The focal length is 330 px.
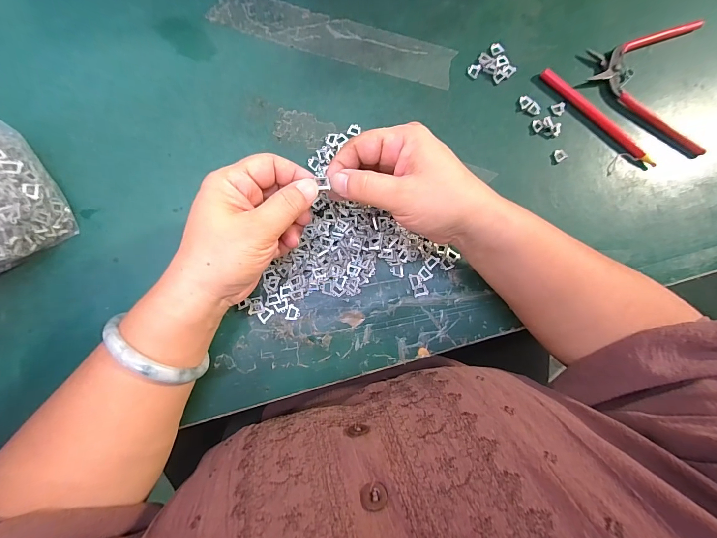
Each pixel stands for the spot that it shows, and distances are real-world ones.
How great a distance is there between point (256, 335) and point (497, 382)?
7.43 inches

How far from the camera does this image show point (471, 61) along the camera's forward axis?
0.32 m

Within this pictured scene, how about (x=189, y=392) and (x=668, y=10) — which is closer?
(x=189, y=392)

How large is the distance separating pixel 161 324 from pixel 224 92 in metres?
0.22

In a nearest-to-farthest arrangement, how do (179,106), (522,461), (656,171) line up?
(522,461), (179,106), (656,171)

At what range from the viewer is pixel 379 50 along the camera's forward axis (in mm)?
317

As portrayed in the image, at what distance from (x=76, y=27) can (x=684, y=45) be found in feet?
1.95

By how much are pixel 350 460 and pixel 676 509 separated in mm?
149

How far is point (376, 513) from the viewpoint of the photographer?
16.8cm

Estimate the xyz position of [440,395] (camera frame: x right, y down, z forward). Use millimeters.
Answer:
(55, 86, 223)

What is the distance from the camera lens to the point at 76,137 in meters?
0.28

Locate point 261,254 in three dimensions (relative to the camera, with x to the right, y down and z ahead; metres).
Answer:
(-0.060, -0.009, 0.204)

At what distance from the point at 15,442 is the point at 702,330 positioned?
0.43 meters

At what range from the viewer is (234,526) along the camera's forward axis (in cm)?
16.2

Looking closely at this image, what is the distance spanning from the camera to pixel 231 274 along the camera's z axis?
0.20m

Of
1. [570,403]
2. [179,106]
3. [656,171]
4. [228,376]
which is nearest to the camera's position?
[570,403]

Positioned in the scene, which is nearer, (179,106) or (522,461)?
(522,461)

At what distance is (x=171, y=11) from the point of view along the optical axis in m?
0.30

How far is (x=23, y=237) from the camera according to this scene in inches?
9.38

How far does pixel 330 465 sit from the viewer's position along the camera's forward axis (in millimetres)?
185

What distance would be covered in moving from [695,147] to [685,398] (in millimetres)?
271

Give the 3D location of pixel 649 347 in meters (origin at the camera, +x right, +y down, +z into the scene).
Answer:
(0.197, 0.053, 0.223)
